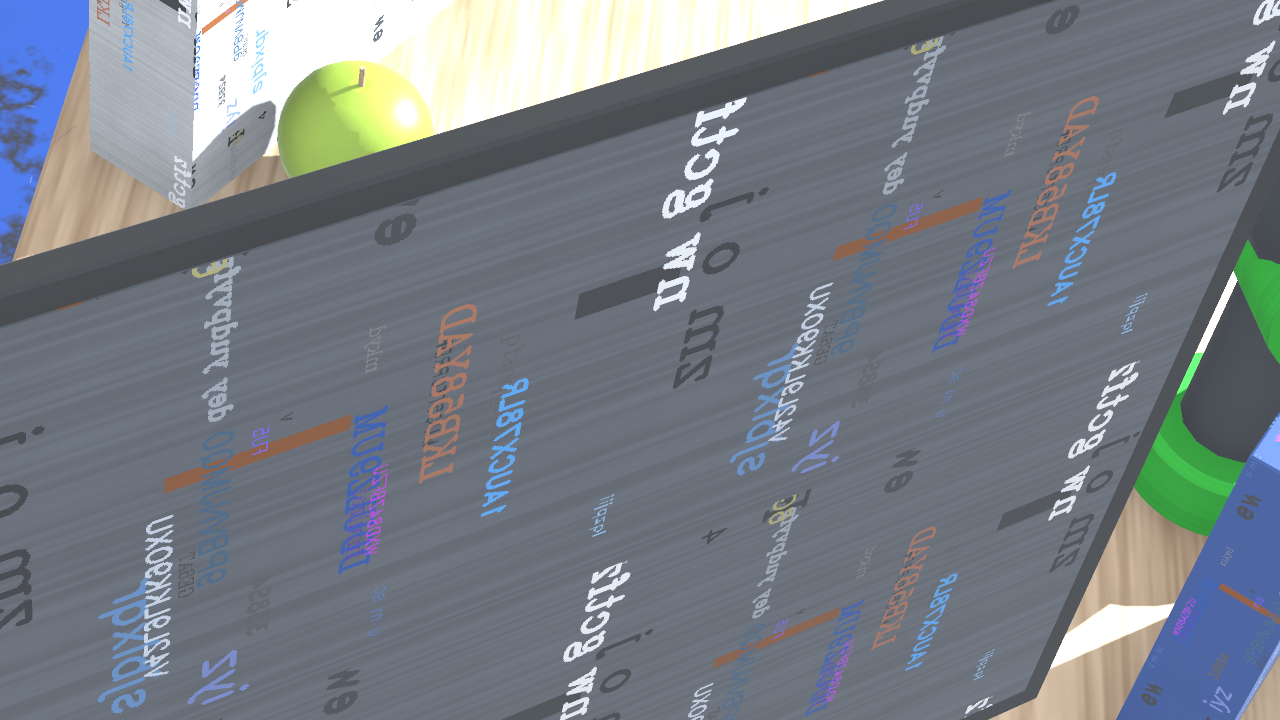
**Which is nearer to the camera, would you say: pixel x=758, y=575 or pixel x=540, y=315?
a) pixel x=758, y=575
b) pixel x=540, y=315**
b) pixel x=540, y=315

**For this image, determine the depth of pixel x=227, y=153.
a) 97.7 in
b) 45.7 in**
b) 45.7 in

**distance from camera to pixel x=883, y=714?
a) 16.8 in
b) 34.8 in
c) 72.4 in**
b) 34.8 in

